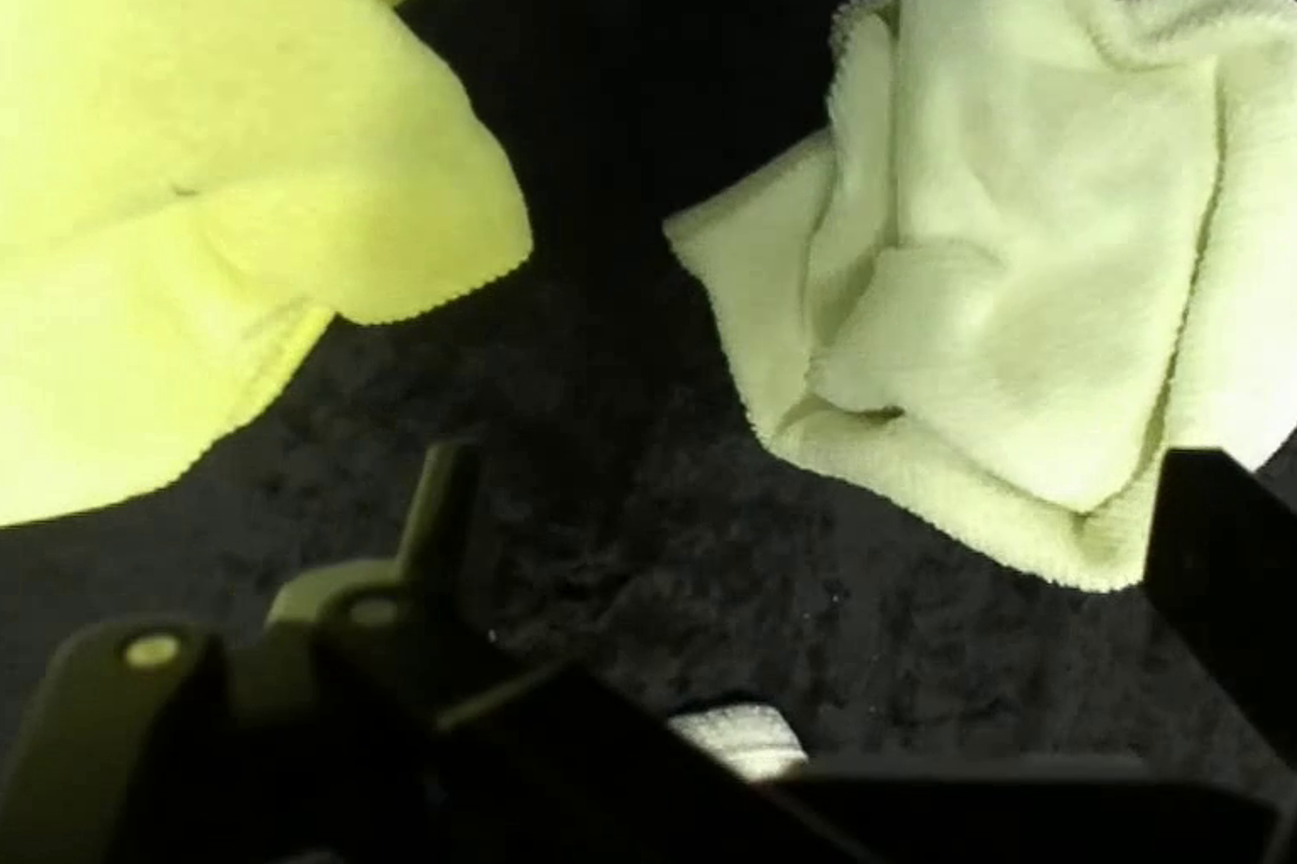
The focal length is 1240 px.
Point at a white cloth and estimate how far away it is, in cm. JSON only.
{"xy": [1034, 274], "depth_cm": 24.5}
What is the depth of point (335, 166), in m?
0.232
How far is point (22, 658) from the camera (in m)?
0.290
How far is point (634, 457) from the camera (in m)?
0.303
